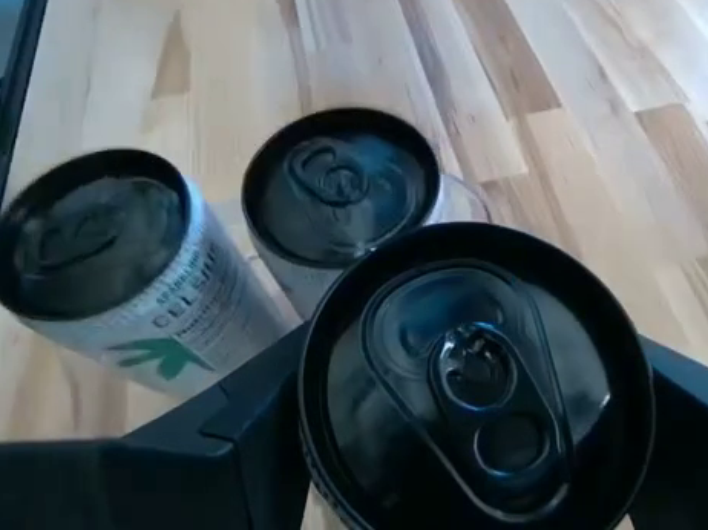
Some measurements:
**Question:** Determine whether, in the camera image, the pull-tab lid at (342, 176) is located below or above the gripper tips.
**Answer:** above

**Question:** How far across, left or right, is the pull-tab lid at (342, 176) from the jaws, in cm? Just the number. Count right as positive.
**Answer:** -2.9

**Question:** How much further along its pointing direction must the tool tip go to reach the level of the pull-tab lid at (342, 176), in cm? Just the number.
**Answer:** 3.8

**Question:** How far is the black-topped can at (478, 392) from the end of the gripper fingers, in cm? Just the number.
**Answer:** 3.2

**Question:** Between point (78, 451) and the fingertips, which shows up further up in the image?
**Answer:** the fingertips

